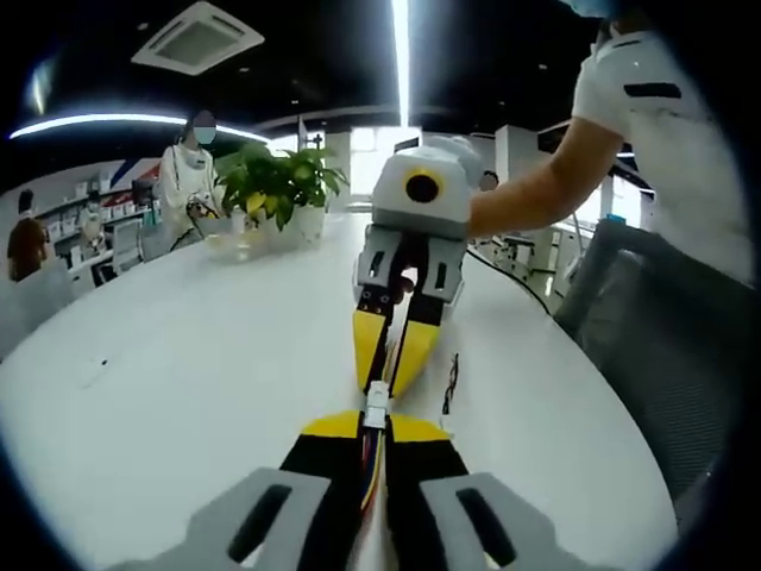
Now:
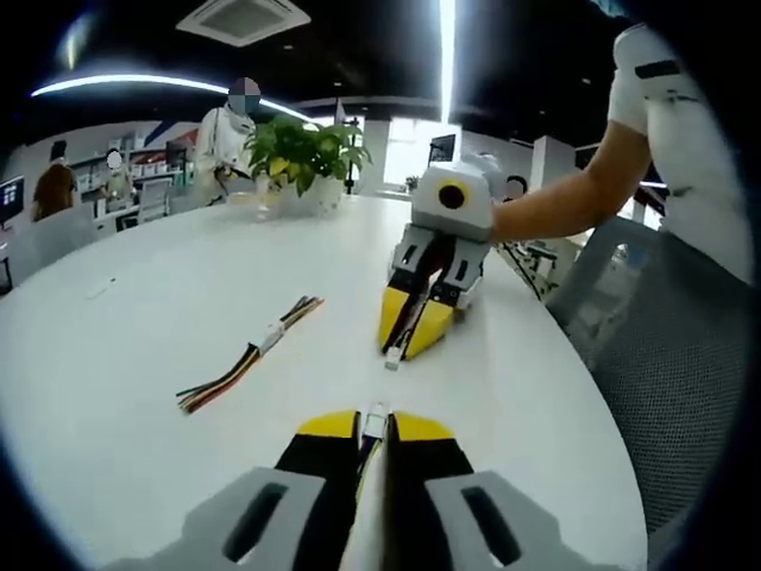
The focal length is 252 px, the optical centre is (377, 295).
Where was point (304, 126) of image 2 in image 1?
[274, 153]
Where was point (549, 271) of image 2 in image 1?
[529, 258]
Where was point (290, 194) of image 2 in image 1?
[270, 229]
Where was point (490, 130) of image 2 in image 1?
[451, 127]
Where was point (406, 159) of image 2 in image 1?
[370, 169]
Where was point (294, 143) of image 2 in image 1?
[267, 174]
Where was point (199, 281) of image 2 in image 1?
[202, 354]
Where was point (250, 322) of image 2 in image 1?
[282, 406]
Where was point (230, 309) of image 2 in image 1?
[252, 392]
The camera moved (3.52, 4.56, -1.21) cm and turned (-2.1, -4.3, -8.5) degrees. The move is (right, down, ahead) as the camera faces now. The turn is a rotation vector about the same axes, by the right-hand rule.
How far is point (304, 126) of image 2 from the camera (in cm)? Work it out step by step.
Same point in image 1: (274, 153)
Lens distortion: too large to triangulate
Estimated depth ≈ 57.3 cm
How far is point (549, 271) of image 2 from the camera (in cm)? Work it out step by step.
Same point in image 1: (529, 258)
Lens distortion: too large to triangulate
Estimated depth ≈ 293.6 cm
